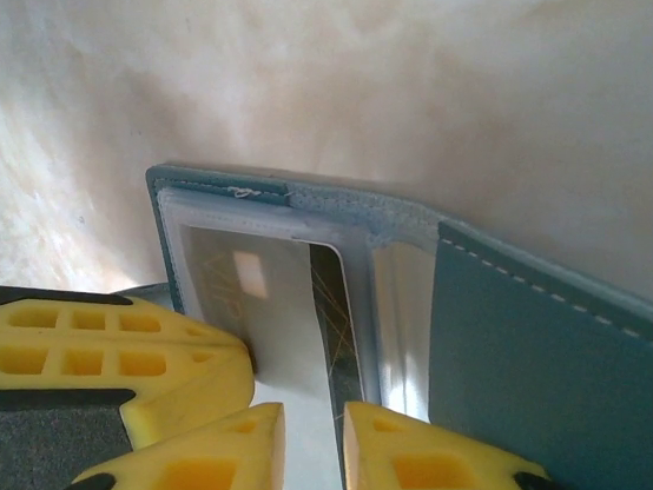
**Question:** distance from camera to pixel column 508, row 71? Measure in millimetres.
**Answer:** about 69 millimetres

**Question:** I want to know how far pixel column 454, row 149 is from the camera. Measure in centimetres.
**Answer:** about 7.9 centimetres

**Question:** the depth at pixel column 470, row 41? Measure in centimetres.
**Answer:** about 7.1 centimetres

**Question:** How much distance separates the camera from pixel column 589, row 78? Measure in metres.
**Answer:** about 0.063 metres

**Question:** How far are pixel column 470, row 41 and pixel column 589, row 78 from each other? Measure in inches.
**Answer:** about 0.7 inches

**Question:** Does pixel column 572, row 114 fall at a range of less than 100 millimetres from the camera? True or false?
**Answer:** true

